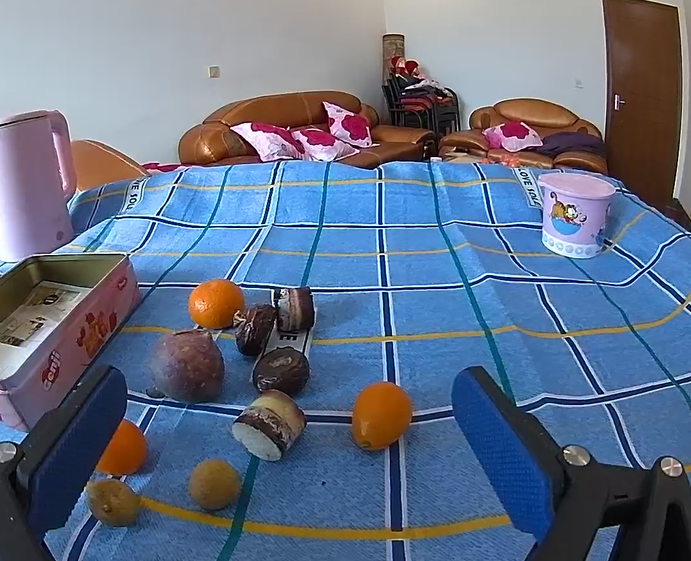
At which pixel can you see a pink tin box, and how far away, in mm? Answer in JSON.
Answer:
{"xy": [45, 346], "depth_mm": 212}

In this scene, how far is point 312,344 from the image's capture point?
11.78 inches

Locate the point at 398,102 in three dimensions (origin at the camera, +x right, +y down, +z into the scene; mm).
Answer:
(594, -1839, 3816)

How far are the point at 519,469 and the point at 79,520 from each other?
0.674 feet

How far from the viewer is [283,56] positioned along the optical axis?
299.1 centimetres

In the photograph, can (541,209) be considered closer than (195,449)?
No

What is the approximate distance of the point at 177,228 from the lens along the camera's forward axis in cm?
50.2

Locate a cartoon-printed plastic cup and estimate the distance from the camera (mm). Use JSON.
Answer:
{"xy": [574, 214], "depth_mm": 399}

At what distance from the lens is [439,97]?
3.684 m

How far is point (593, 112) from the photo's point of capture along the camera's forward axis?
3.187m

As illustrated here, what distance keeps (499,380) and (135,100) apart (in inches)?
104.45

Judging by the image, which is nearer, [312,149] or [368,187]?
[368,187]

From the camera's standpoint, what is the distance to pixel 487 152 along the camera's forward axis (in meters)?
3.022

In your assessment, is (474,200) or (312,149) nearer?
(474,200)

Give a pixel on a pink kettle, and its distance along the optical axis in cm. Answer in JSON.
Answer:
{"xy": [26, 185], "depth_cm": 40.4}

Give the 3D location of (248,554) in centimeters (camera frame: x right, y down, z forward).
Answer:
(-3.9, 12.8, 14.7)

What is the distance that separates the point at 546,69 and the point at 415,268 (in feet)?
13.499

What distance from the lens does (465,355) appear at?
0.277 m

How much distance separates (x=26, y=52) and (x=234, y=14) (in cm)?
164.2

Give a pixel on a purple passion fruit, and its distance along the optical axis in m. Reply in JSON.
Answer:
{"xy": [188, 365], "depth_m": 0.217}

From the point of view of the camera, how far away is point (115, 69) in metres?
1.916
